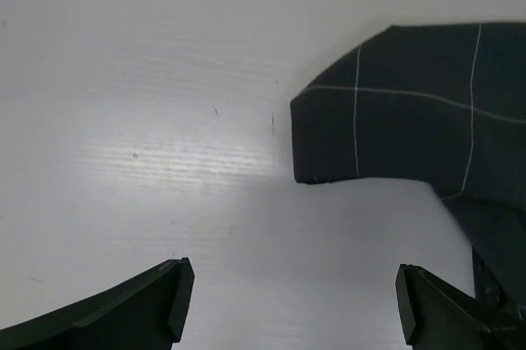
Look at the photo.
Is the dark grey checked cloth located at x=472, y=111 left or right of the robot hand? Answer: Right.
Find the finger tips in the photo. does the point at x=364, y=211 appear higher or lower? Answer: Higher.
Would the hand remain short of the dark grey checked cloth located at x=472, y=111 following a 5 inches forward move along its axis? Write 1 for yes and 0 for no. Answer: 1
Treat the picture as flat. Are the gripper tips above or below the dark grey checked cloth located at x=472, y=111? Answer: Below.
